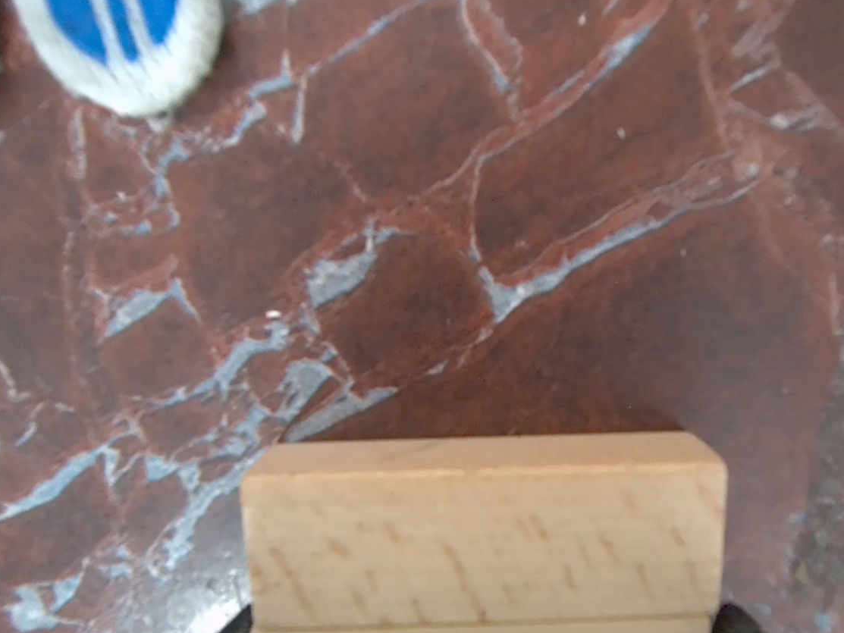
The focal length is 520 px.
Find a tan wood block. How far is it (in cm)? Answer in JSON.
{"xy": [557, 528], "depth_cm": 7.9}
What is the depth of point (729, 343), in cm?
9.1
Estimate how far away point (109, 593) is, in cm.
9.6
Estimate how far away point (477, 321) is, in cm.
9.0
